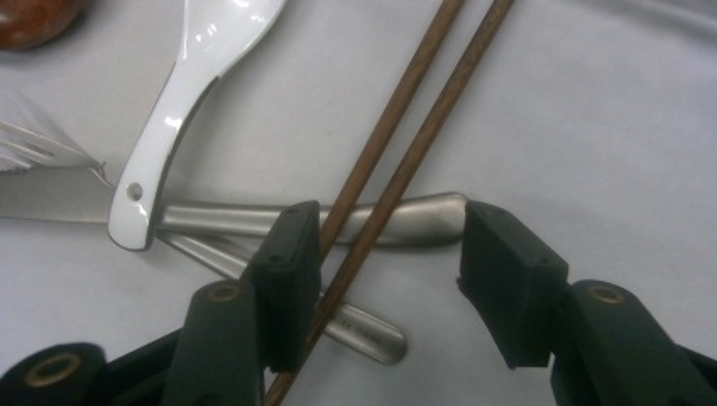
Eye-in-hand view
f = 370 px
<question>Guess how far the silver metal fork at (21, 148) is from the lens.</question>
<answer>roughly 6.1 inches</answer>
